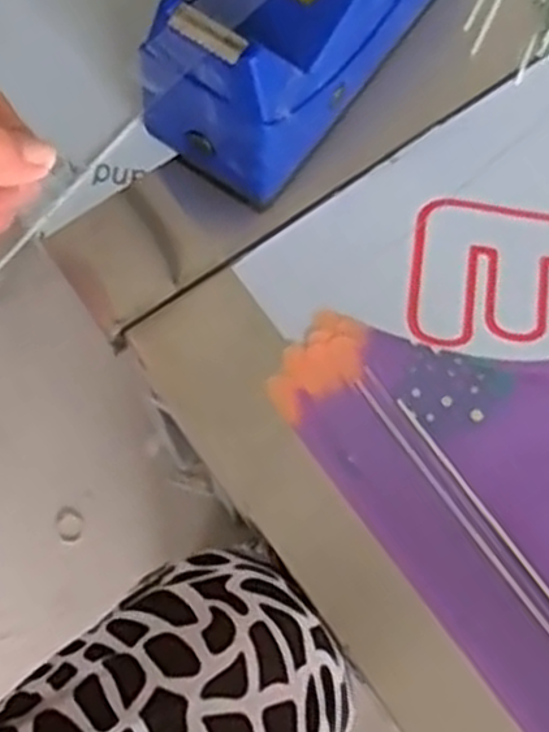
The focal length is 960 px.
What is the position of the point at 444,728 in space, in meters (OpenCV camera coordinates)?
(0.112, 0.240, 0.662)

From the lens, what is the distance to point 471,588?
39.7 centimetres

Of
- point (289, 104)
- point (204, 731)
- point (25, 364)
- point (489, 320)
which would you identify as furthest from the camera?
point (25, 364)

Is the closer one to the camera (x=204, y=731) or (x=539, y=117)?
(x=204, y=731)

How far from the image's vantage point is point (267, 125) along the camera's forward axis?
0.373 meters

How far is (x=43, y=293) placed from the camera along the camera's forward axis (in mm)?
887

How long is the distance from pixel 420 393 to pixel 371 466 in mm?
37

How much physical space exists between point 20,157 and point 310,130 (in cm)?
15.2

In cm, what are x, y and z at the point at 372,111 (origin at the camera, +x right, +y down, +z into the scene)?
(4.6, -12.0, 44.5)

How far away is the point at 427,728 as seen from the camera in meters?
0.669

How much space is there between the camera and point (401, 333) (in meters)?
0.418

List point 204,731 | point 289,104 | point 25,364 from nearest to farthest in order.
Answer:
1. point 204,731
2. point 289,104
3. point 25,364

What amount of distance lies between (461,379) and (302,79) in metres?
0.142

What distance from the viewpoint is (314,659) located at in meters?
0.362

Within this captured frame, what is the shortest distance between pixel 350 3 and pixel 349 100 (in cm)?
5.8

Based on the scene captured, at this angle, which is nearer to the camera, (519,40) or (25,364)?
(519,40)

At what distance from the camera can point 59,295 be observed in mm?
886

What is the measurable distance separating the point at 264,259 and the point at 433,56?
134mm

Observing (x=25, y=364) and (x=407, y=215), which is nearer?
(x=407, y=215)

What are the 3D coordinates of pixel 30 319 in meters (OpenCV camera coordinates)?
(-0.229, -0.044, 0.889)

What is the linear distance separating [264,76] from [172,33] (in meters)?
0.039

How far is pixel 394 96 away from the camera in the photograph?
447 mm

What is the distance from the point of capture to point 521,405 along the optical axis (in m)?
0.410
